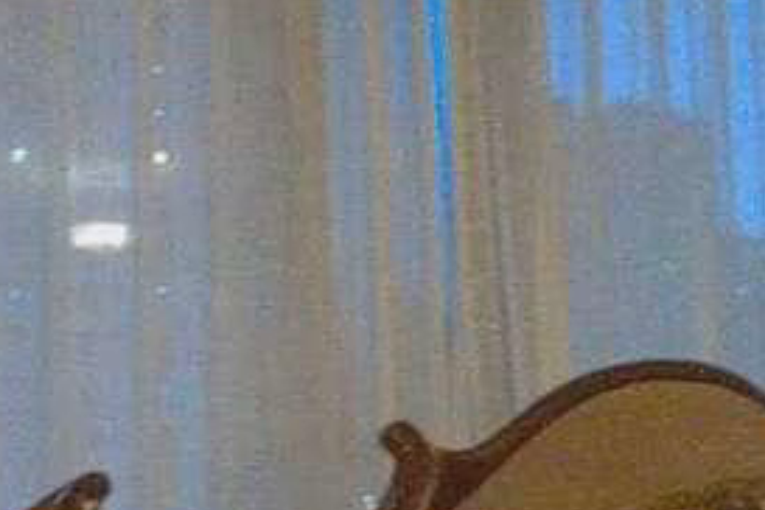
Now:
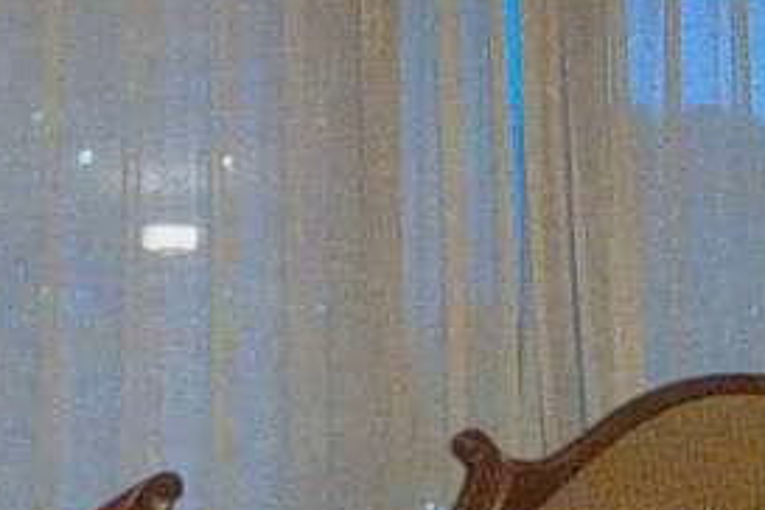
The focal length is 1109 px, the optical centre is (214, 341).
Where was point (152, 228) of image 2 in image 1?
[81, 226]
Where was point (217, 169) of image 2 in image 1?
[145, 166]
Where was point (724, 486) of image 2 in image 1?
[647, 473]
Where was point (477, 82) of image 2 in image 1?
[401, 76]
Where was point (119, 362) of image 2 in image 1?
[46, 362]
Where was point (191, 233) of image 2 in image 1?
[120, 231]
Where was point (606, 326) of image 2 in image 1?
[532, 317]
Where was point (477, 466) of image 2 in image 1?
[406, 458]
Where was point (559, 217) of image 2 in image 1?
[483, 210]
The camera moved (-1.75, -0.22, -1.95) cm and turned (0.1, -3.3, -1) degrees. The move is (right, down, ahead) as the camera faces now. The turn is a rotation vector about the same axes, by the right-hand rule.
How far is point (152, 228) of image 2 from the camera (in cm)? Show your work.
Match in image 1: (81, 226)
Lens distortion: small
Corrected for the turn = (81, 226) rotated by (-0.1, 3.3, 1) degrees = (147, 227)
Disparity in x = 147 - 152 = -5 px, too small to triangulate
Depth ≈ 267.2 cm
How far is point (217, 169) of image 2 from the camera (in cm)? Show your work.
Match in image 1: (145, 166)
Lens distortion: small
Corrected for the turn = (145, 166) rotated by (-0.1, 3.3, 1) degrees = (212, 168)
Disparity in x = 212 - 217 = -5 px, too small to triangulate
Depth ≈ 268.8 cm
